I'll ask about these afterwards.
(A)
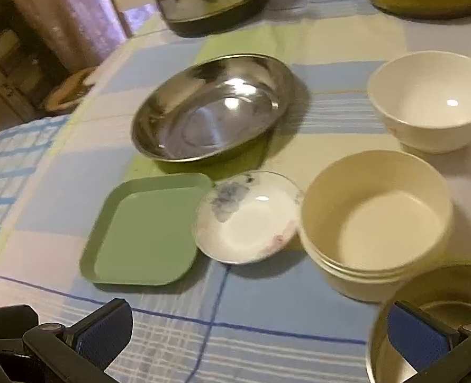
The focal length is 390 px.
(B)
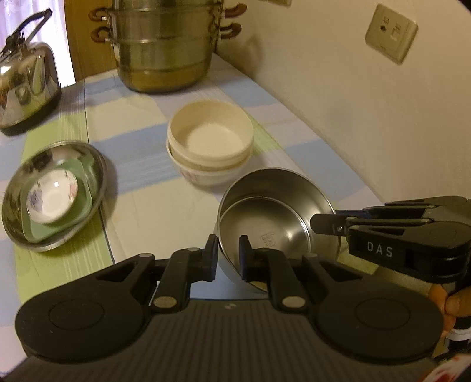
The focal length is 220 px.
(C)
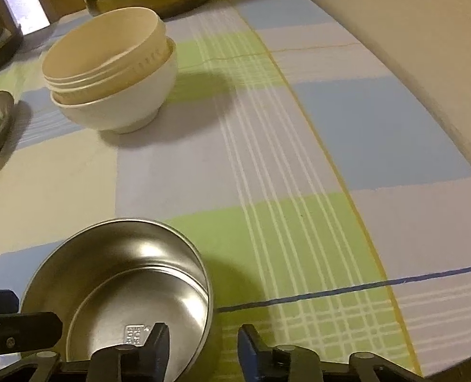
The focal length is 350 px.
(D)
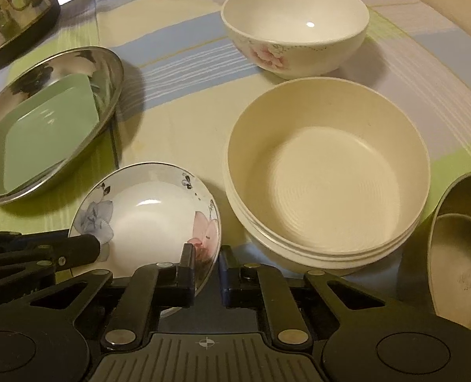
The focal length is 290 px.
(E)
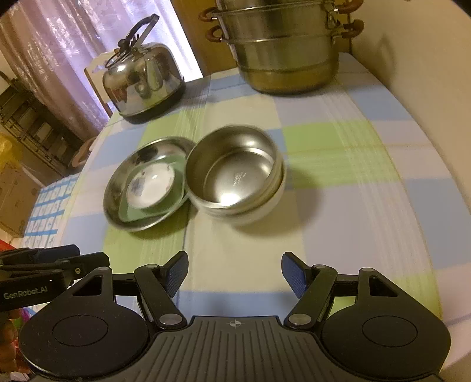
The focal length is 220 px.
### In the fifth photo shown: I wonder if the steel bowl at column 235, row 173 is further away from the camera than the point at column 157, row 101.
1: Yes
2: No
2

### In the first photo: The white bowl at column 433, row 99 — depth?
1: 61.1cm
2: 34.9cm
2

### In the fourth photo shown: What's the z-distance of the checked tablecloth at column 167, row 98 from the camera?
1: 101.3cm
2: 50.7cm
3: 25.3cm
3

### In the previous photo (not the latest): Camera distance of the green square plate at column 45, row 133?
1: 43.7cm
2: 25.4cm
2

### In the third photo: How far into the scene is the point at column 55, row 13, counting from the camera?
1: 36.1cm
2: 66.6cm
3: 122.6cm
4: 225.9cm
2

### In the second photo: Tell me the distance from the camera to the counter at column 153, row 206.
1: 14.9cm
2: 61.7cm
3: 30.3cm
3

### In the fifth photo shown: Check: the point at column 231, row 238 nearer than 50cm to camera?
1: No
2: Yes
2

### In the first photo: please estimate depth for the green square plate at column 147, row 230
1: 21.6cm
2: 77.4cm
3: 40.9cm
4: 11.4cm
3

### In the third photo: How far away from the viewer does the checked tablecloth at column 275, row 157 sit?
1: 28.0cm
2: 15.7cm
1

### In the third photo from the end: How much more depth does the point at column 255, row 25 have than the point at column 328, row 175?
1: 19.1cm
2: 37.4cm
1

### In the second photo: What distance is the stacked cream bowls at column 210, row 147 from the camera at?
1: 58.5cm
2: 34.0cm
2

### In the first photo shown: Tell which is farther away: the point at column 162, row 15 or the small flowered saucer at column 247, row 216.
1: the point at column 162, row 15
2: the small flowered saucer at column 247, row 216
1

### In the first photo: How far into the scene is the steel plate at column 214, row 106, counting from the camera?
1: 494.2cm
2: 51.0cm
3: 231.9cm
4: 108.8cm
2

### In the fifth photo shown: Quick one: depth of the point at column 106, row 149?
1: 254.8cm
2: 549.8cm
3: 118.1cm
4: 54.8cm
4

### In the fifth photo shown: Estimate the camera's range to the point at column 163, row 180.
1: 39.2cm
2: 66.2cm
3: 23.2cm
1

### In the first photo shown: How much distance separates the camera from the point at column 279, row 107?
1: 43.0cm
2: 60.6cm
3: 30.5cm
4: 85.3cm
1

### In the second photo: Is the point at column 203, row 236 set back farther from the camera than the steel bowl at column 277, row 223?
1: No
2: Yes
2

